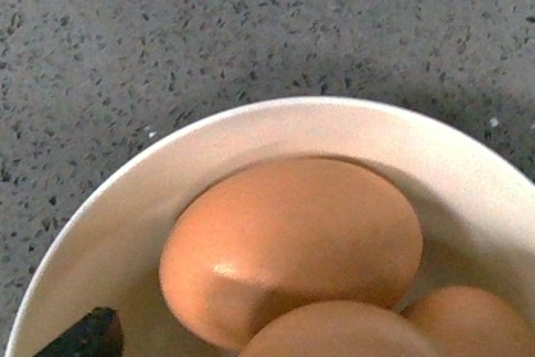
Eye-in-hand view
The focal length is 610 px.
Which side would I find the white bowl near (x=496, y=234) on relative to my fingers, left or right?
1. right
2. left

1

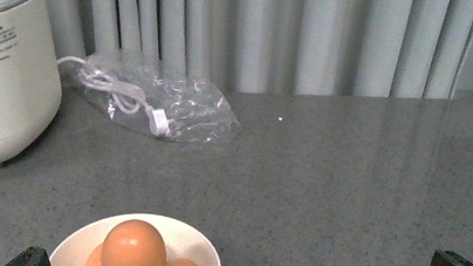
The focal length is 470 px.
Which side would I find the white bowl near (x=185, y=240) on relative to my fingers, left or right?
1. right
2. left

2

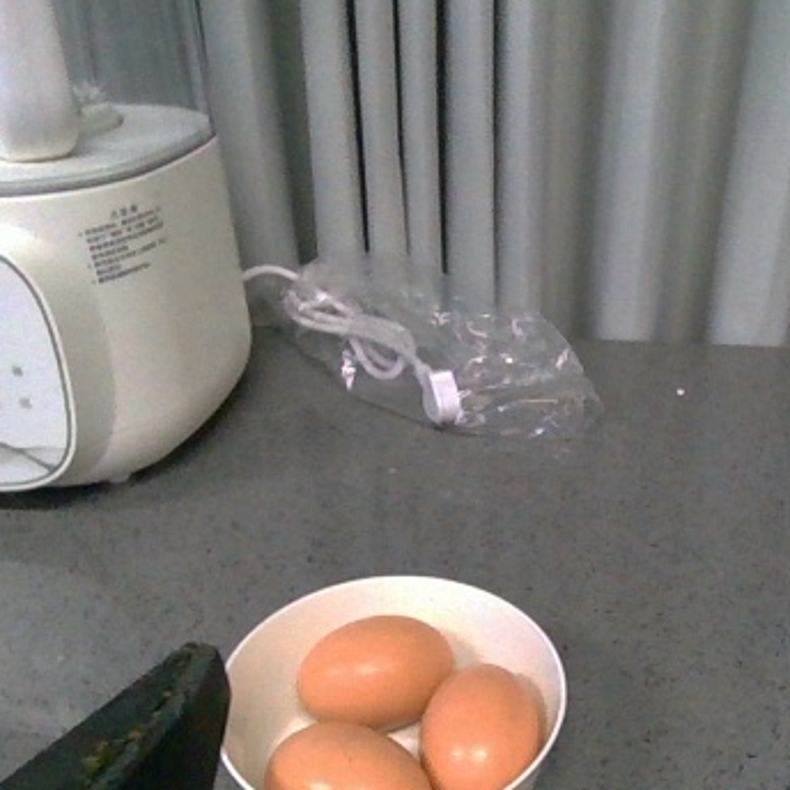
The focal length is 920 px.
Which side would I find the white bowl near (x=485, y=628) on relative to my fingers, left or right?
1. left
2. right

1

